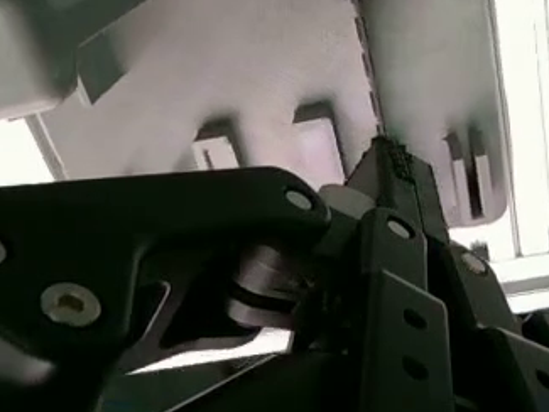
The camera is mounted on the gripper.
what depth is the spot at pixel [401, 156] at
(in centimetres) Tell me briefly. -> It's roughly 16.4 centimeters from the lens.
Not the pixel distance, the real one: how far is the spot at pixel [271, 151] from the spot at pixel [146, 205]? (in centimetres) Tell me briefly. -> Close to 22.0 centimeters.
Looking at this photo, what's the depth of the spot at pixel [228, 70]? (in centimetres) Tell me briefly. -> Looks like 30.1 centimeters.
